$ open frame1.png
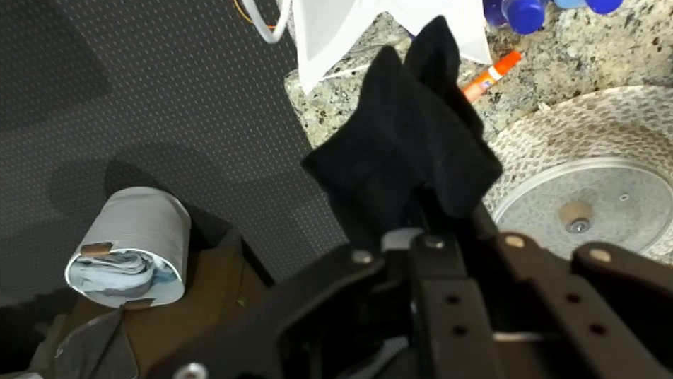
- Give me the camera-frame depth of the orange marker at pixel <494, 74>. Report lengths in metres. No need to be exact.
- It's about 0.5 metres away.
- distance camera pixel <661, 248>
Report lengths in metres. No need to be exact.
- Depth: 0.8 metres.
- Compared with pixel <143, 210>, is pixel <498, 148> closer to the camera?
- yes
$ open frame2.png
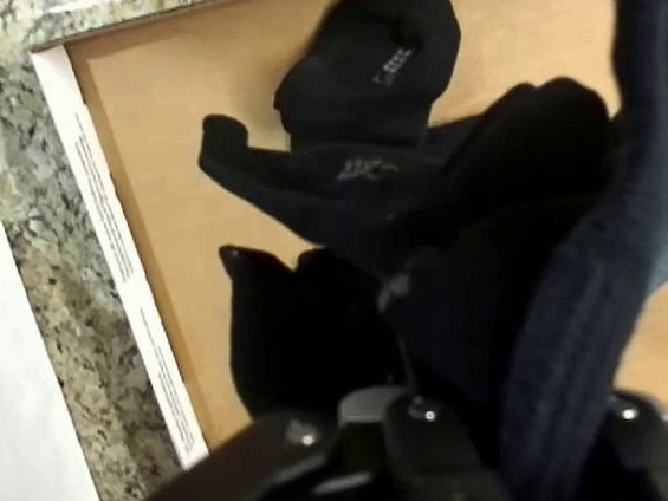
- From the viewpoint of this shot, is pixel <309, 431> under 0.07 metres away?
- no
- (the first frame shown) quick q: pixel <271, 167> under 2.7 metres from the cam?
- yes
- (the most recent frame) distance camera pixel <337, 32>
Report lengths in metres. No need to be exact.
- The camera is 0.5 metres from pixel <337, 32>.
